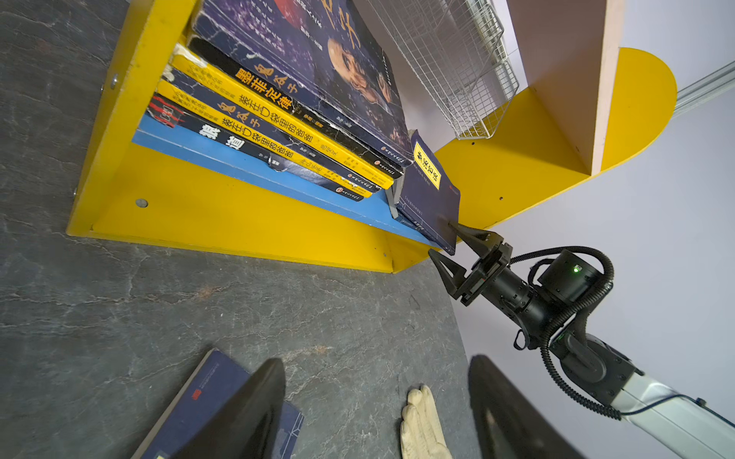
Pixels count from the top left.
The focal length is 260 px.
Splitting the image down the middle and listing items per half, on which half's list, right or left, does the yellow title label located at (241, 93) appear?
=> left
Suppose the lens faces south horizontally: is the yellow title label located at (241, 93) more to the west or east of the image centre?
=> east
